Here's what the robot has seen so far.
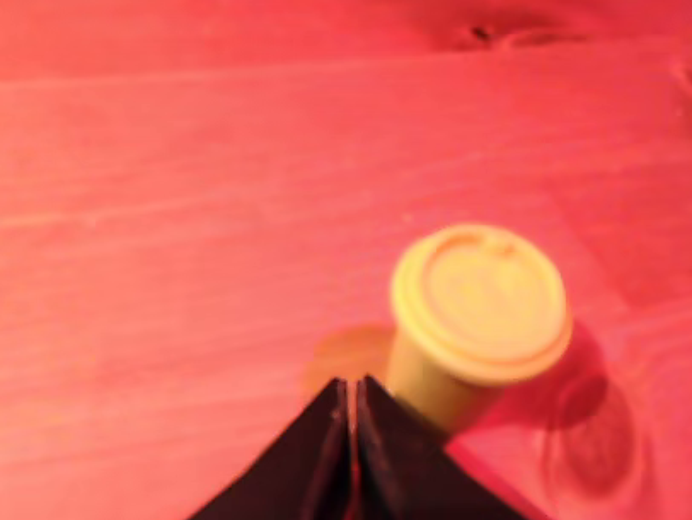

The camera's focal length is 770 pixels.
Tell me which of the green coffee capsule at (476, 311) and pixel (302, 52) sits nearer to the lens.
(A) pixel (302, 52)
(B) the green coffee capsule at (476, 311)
(B) the green coffee capsule at (476, 311)
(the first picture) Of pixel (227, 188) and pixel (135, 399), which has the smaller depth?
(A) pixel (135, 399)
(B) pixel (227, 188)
(A) pixel (135, 399)
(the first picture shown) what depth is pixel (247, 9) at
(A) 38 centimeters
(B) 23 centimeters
(B) 23 centimeters
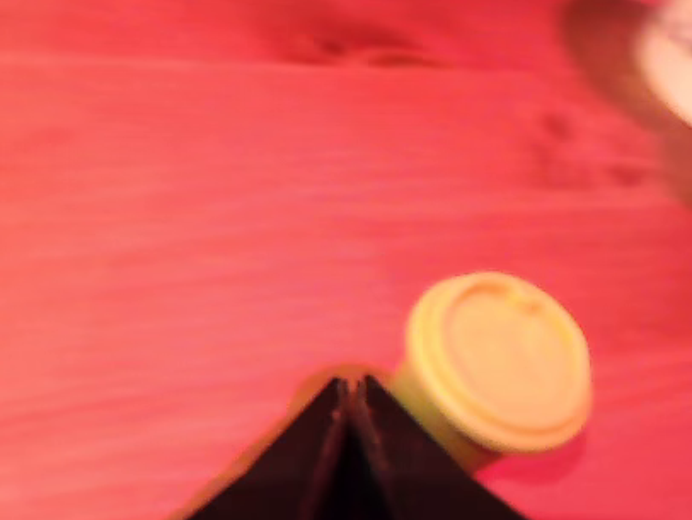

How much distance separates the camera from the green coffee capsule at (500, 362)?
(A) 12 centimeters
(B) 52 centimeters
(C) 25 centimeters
(A) 12 centimeters
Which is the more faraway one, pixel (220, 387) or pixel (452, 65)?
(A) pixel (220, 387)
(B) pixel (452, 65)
(B) pixel (452, 65)
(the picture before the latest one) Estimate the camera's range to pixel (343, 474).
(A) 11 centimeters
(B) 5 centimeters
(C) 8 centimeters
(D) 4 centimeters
(A) 11 centimeters
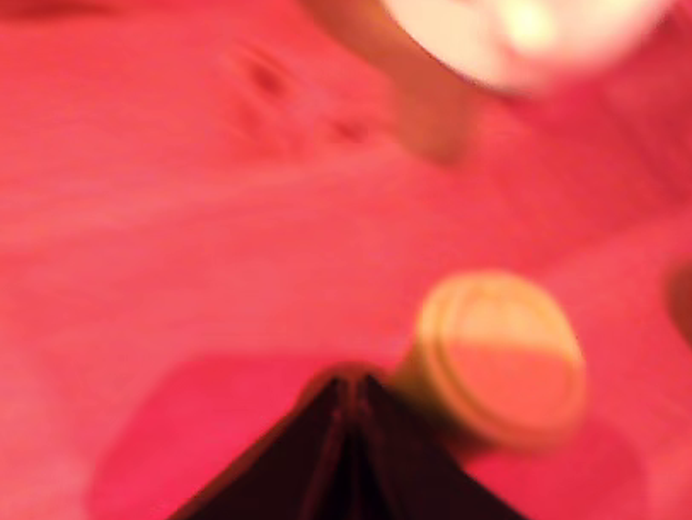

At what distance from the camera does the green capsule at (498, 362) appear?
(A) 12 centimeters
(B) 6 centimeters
(A) 12 centimeters
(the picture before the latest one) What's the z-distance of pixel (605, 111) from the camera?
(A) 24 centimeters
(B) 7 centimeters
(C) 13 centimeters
(A) 24 centimeters
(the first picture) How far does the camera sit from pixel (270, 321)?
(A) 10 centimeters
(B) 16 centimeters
(B) 16 centimeters
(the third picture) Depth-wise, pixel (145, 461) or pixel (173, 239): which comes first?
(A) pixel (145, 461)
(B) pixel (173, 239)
(A) pixel (145, 461)
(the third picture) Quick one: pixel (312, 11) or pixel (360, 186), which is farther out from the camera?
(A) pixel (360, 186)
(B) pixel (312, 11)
(B) pixel (312, 11)
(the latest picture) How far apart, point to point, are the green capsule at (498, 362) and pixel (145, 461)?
6 centimeters
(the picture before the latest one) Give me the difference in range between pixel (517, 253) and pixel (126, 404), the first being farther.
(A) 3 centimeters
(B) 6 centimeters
(B) 6 centimeters
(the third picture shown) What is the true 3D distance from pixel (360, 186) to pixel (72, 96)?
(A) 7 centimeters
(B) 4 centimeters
(A) 7 centimeters
